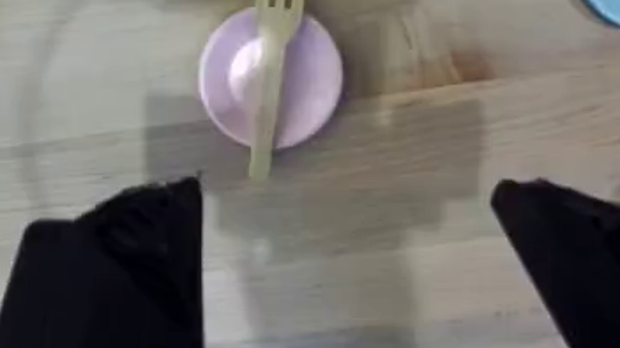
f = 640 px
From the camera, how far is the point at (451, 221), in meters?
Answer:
Around 0.395 m.
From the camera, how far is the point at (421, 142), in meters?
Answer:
Around 0.384 m.
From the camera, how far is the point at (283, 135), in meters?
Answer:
Around 0.365 m.
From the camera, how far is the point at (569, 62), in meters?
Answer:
Around 0.383 m.
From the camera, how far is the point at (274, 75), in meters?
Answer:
Around 0.359 m.
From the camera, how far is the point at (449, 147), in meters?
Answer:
Around 0.386 m.
